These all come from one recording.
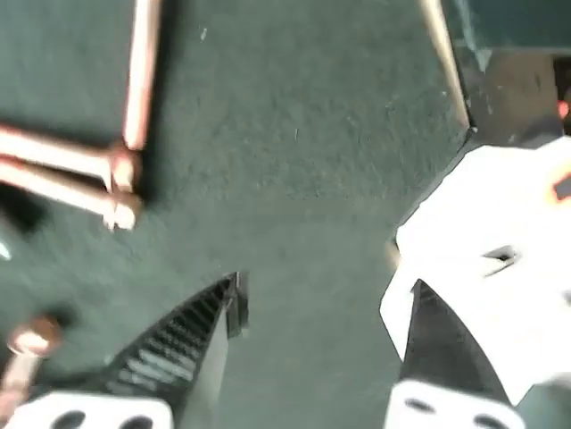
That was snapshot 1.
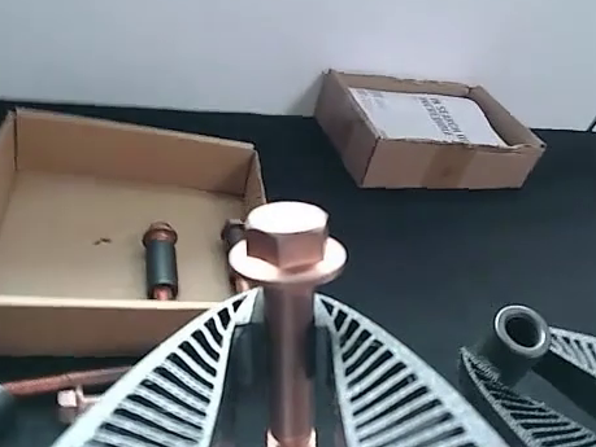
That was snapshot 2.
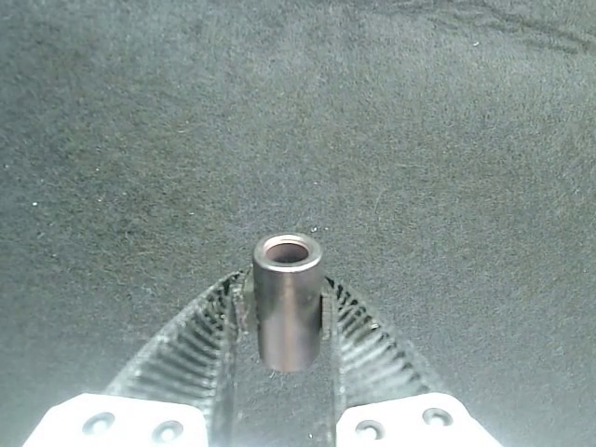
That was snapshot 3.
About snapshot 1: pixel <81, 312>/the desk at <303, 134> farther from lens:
pixel <81, 312>
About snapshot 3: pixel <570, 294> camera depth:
22 cm
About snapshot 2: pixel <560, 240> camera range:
52 cm
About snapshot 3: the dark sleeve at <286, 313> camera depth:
11 cm
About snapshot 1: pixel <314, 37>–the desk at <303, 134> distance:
4 cm
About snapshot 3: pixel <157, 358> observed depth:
9 cm
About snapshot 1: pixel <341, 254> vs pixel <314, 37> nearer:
pixel <314, 37>
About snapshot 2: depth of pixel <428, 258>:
44 cm
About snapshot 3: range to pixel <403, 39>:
20 cm
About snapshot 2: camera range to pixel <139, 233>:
37 cm
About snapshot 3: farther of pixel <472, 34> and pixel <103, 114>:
pixel <472, 34>
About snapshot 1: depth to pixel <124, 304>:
22 cm
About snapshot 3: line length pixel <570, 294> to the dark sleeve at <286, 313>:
18 cm
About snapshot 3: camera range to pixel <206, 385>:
9 cm
